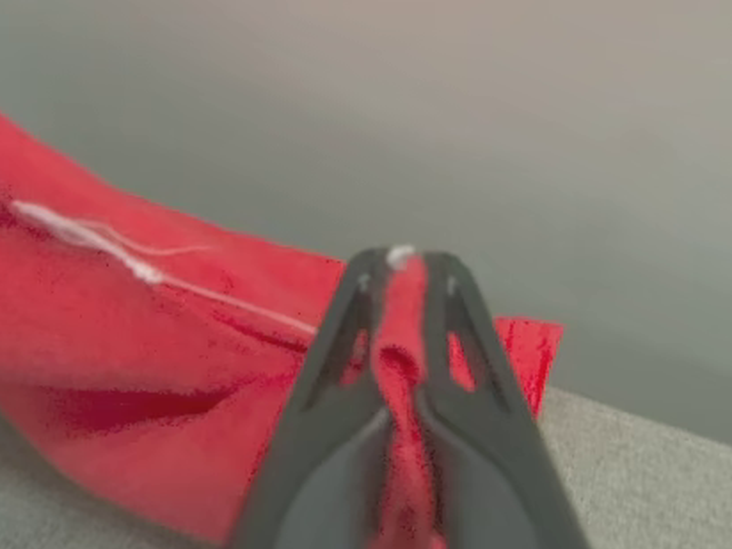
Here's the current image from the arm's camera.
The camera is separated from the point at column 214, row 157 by 20.8 in.
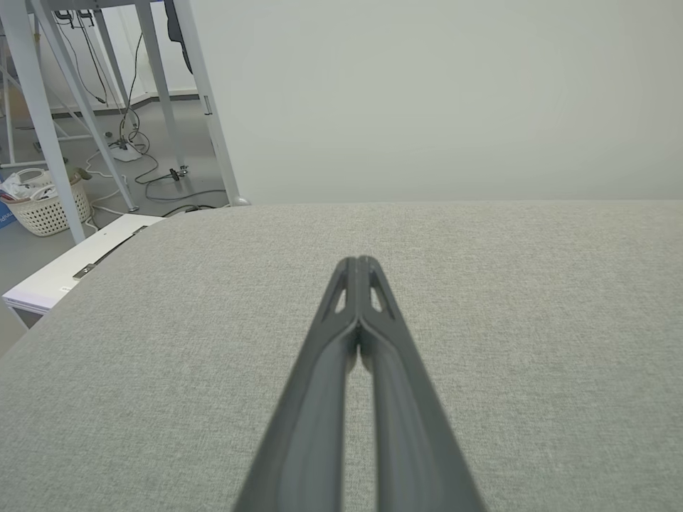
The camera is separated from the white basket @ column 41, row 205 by 45.4 in.
